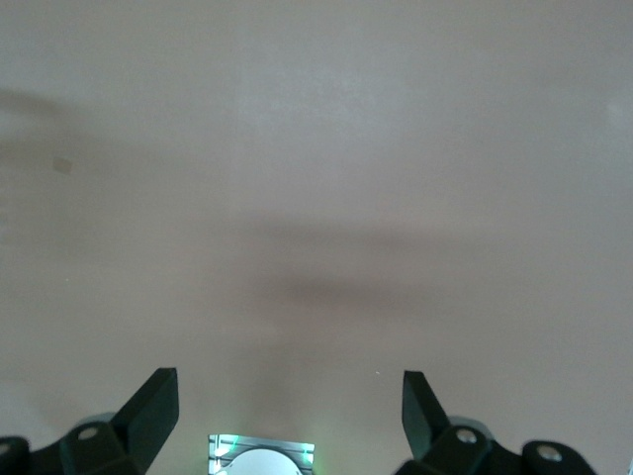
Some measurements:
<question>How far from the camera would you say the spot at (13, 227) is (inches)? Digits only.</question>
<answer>25.1</answer>
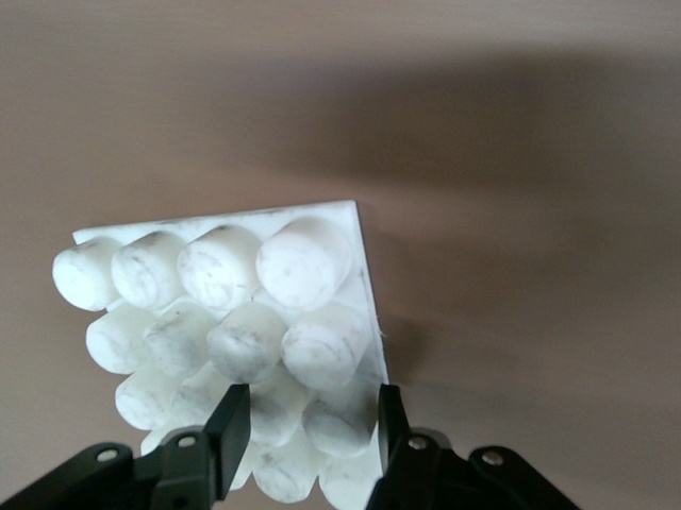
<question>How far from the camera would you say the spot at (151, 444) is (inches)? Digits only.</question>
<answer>6.8</answer>
